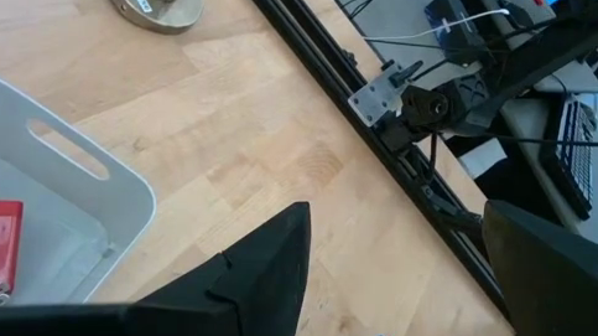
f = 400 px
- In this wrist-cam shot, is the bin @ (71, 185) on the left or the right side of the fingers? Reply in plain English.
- I'm going with left.
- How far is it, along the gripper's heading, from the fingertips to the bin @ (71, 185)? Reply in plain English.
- 161 millimetres more.
